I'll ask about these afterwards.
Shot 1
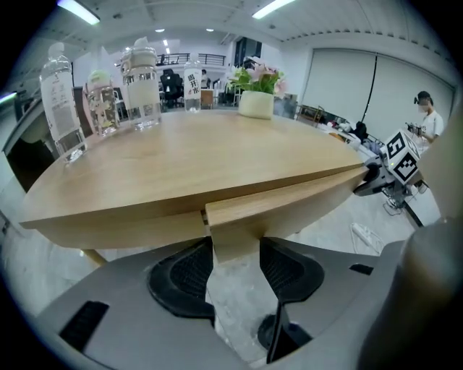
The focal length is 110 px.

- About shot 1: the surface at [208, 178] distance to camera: 0.067 m
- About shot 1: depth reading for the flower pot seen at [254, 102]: 0.264 m
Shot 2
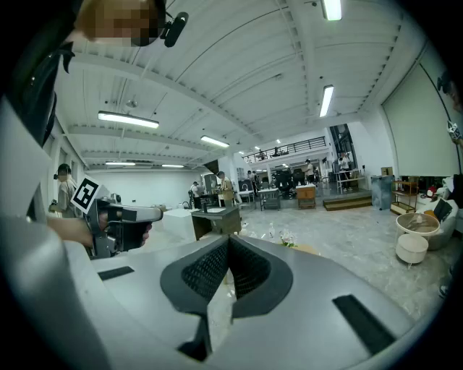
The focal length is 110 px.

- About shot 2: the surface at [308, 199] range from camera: 3.040 m
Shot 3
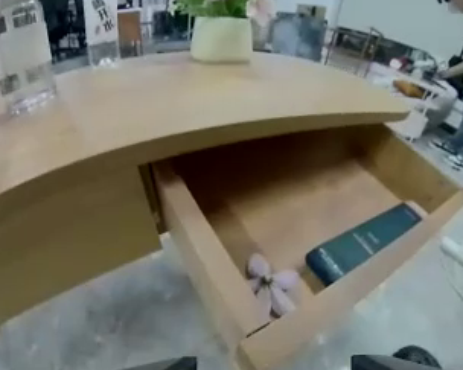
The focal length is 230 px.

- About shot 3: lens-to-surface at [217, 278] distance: 0.119 m
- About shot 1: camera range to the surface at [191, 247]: 0.066 m
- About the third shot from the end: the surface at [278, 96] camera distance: 0.246 m
